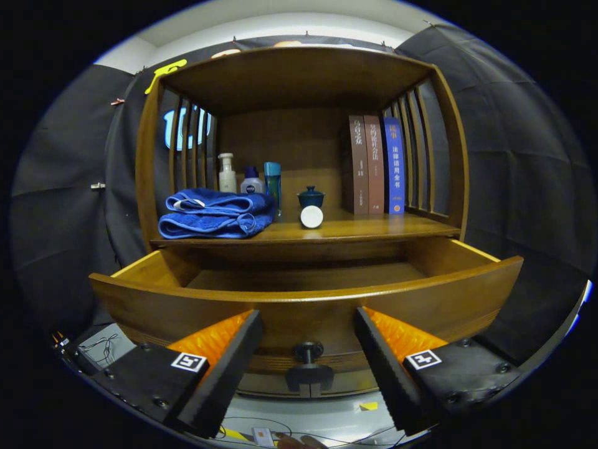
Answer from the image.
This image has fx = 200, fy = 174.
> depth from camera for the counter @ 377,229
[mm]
approx. 305 millimeters
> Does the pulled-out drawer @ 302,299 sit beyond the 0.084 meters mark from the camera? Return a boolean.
true
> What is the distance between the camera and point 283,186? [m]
approx. 0.605 meters
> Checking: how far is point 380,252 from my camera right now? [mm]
approx. 440 millimeters
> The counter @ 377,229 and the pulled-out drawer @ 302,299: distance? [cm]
approx. 21.7 centimeters
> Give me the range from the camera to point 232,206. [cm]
approx. 31.2 centimeters
